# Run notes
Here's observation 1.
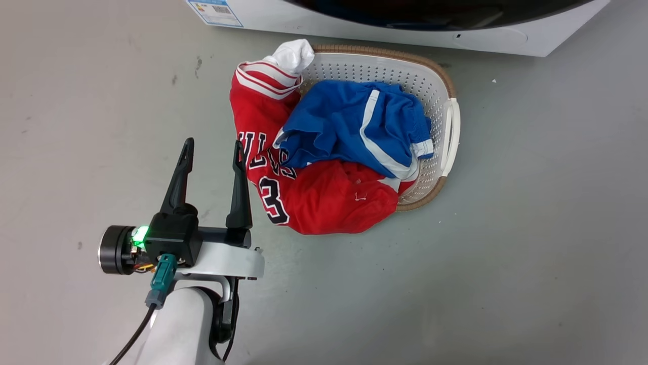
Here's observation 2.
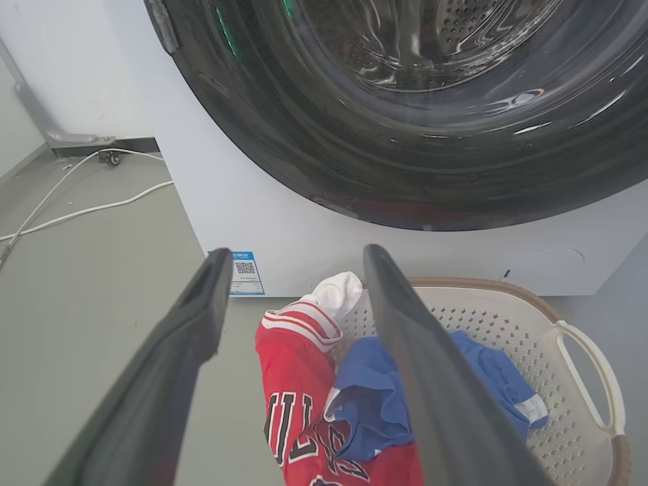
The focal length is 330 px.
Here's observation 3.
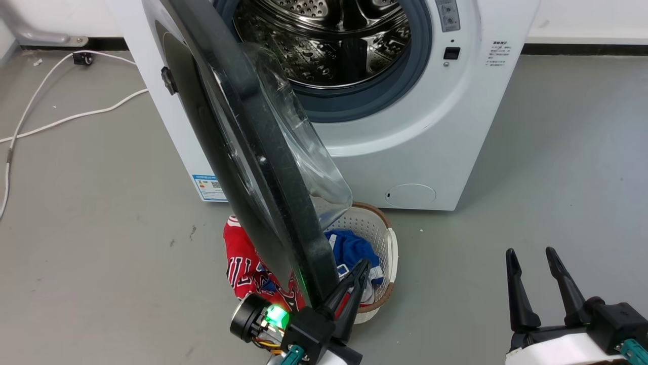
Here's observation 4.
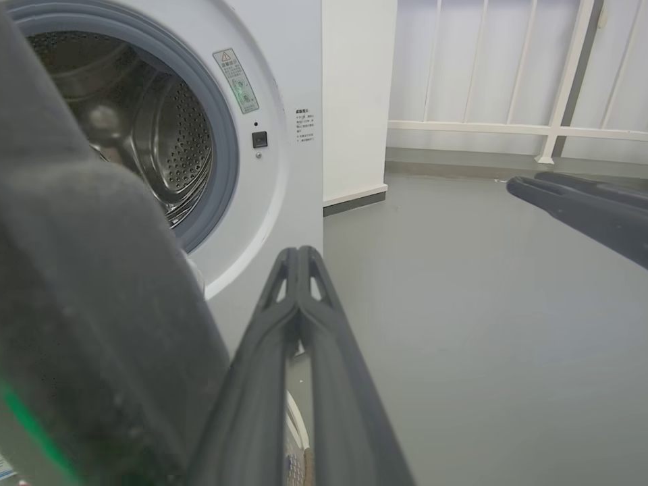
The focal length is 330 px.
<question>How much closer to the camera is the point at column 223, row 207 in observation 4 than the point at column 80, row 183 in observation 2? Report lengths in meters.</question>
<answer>0.429 m</answer>
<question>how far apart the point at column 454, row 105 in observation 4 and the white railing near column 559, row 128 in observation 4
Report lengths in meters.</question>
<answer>0.446 m</answer>
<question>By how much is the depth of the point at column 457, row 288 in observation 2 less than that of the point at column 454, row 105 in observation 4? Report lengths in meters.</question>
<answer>1.091 m</answer>
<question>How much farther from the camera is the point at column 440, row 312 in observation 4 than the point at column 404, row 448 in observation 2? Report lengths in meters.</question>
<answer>0.503 m</answer>
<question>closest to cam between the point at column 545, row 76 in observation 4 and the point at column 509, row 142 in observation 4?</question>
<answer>The point at column 545, row 76 in observation 4</answer>
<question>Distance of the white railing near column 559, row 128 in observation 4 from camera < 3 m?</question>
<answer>Yes</answer>
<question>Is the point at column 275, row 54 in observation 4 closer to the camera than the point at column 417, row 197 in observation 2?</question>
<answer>No</answer>
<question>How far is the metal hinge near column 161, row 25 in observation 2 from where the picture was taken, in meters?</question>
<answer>0.245 m</answer>
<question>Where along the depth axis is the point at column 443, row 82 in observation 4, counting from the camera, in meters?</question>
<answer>1.472 m</answer>
